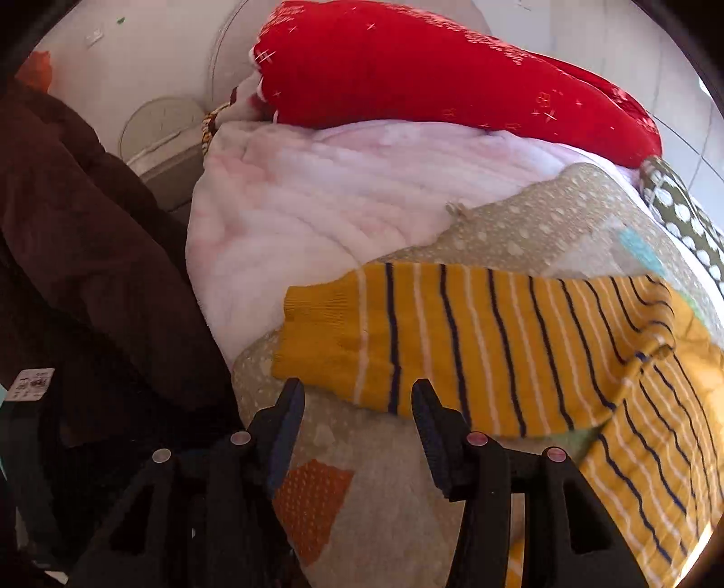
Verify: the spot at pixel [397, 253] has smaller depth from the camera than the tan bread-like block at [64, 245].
I can't tell, because I don't see any tan bread-like block.
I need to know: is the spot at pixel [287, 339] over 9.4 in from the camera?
Nope.
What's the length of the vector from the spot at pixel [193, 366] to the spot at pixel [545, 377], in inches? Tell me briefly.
Around 11.4 in, point to point.
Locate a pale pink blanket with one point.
[317, 199]
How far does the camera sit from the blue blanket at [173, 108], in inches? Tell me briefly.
I don't see the blue blanket anywhere in the frame.
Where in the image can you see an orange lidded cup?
No orange lidded cup in view, so I can't say.
